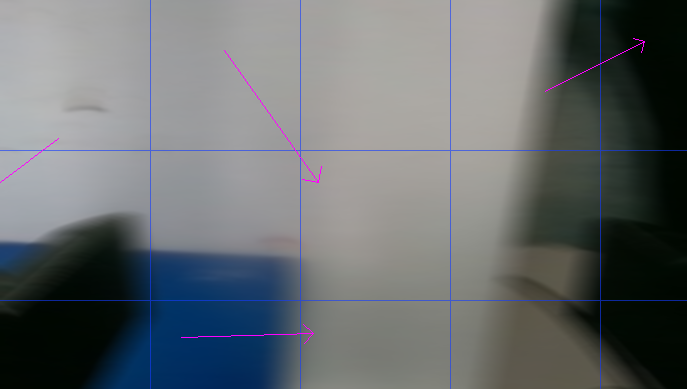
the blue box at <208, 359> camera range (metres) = 0.179
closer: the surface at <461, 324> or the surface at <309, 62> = surface at <309, 62>
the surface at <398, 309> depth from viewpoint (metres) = 0.292
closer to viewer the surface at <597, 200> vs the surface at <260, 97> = surface at <260, 97>
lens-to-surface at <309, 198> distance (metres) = 0.267
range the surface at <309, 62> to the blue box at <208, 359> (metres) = 0.160
